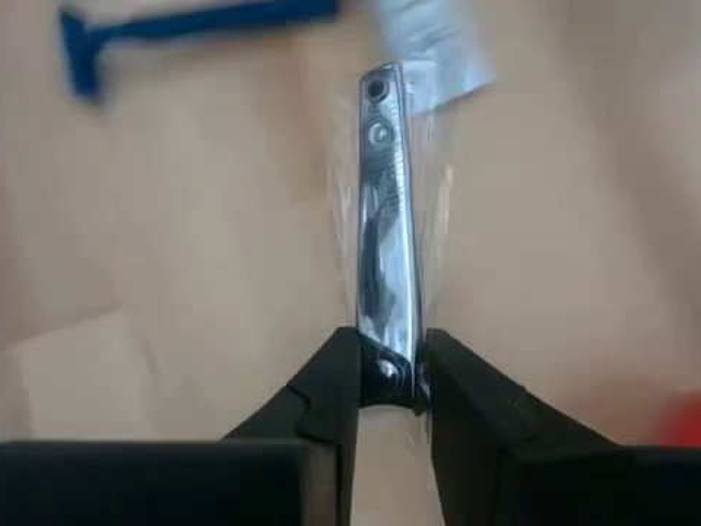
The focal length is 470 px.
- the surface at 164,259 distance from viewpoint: 7.1 inches
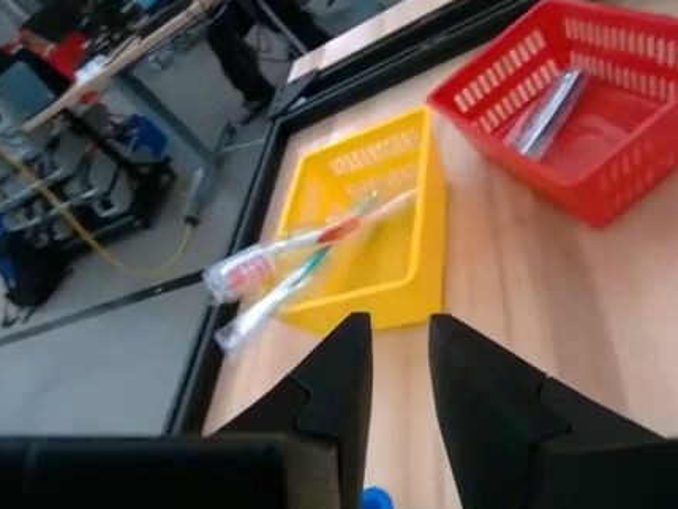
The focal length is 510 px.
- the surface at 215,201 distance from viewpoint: 102.9 inches
